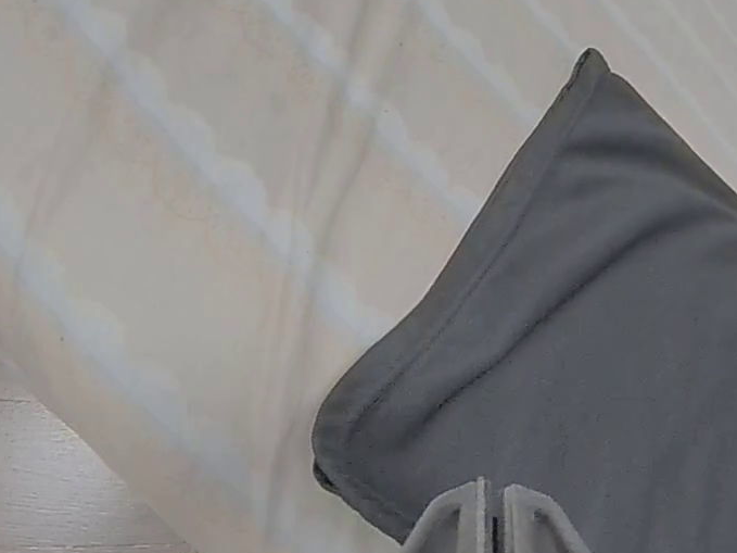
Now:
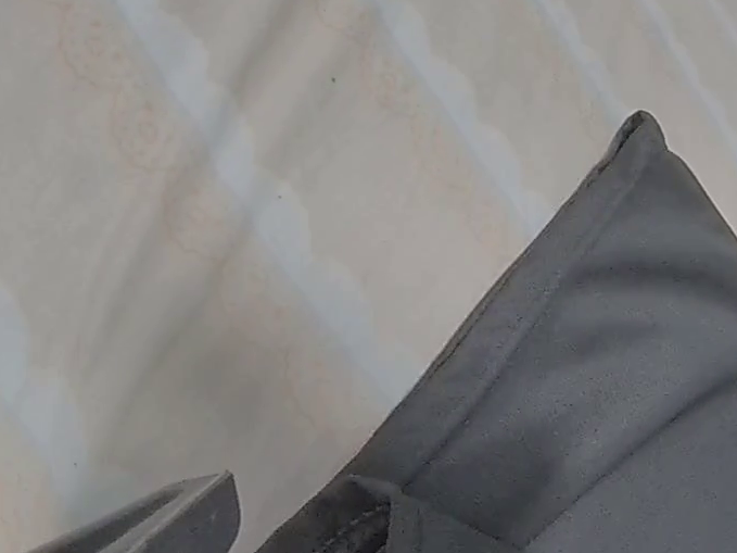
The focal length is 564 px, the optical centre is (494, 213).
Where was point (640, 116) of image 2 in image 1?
[589, 52]
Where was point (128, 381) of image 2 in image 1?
[325, 211]
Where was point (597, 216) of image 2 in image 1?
[570, 114]
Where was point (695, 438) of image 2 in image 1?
[660, 253]
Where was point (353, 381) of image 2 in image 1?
[445, 209]
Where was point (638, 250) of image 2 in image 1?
[600, 133]
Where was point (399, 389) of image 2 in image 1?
[471, 214]
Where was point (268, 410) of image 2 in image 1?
[402, 224]
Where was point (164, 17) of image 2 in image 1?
[300, 15]
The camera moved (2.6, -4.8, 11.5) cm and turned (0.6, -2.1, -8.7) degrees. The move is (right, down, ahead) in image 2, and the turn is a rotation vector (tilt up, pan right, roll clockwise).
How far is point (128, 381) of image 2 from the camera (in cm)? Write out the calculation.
In image 1: (325, 211)
Lens distortion: too large to triangulate
Depth by eye: about 11.6 cm
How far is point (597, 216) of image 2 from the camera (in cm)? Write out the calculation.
In image 1: (570, 114)
Lens distortion: small
Without the rotation = (570, 114) rotated by (-0.6, 2.1, 8.7) degrees = (605, 134)
Parallax in y = 134 - 216 = -82 px
Pixels from centre = 134 - 213 = -79 px
Depth = (focal length * move down - pixels from centre * move ahead) / parallax = (564 * (-4.8) - (-79) * 11.5) / (-82) = (-2707.2 - (-908.5)) / (-82) = -1798.7 / (-82) = 21.9 cm
